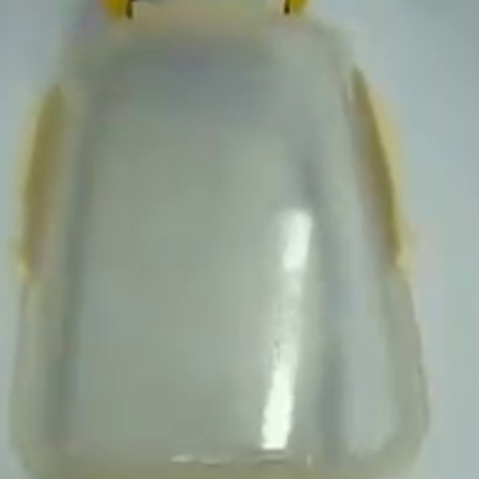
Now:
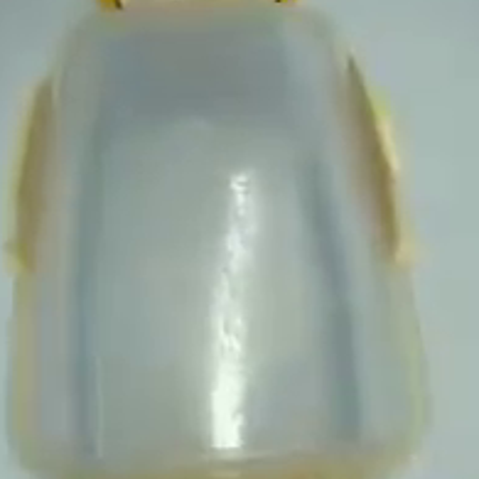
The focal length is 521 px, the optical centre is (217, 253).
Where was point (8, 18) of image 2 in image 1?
out of view
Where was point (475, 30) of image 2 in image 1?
out of view
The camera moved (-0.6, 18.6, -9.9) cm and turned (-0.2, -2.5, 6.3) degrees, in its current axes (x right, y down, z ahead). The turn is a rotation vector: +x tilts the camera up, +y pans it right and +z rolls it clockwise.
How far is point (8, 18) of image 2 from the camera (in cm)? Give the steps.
Same point in image 1: out of view, so can't triangulate
Depth by eye ~ 29.4 cm
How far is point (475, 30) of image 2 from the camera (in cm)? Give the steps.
Same point in image 1: out of view, so can't triangulate
Depth by eye ~ 29.4 cm
